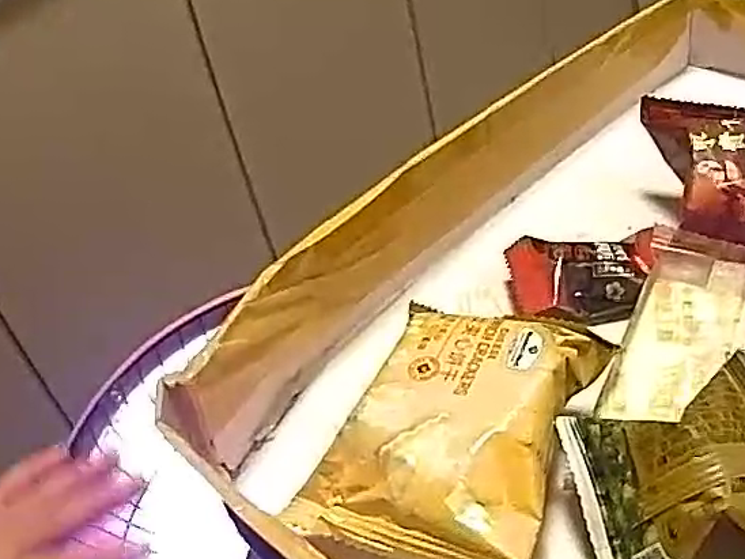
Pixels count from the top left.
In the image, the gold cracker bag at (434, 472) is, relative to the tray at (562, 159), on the left.
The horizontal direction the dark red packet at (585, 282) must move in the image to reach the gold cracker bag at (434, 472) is left.
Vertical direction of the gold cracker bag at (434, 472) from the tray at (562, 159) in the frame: down
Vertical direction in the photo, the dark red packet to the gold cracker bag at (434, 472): down.
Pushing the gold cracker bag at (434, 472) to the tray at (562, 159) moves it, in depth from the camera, farther
